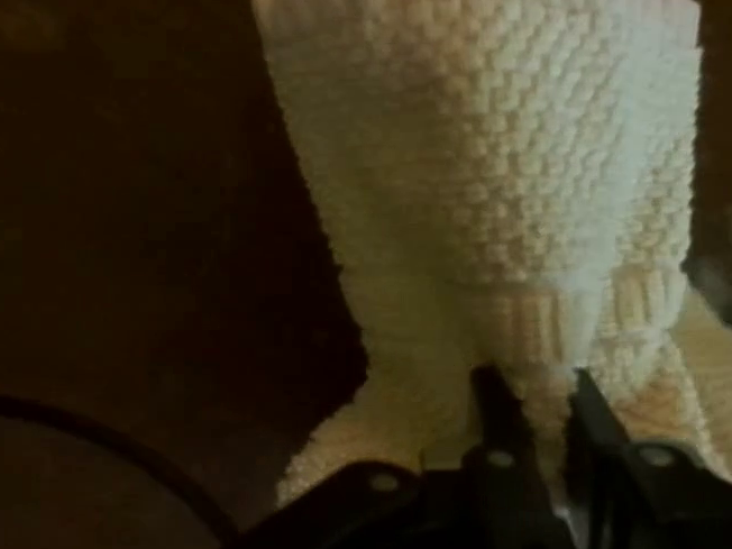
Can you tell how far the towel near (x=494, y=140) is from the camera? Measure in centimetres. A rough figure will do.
15 centimetres
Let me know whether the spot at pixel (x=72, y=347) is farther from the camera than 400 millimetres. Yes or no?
no
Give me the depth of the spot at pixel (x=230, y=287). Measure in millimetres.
240 millimetres
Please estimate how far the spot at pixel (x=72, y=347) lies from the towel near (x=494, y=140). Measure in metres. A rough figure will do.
0.14 metres
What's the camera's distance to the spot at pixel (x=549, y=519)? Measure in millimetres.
103 millimetres
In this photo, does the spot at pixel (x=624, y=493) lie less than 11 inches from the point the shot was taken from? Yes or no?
yes
